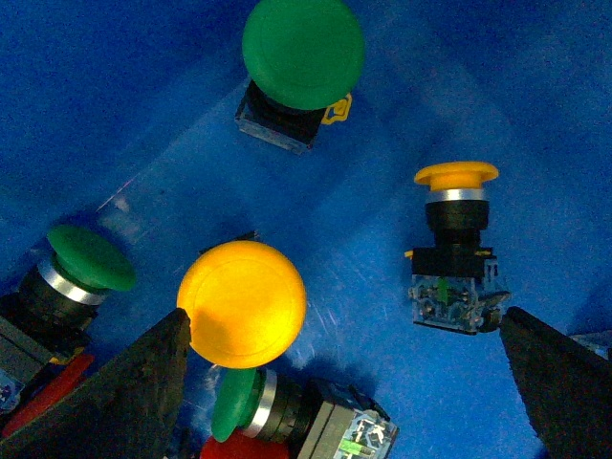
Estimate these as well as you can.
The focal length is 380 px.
In gripper-forward terms, how far away is the broad yellow-capped mushroom push-button at column 241, row 302 from the tips? Give it in inches. Answer: 0.3 in.
The broad yellow-capped mushroom push-button at column 241, row 302: left or right of the hand? Answer: Left.
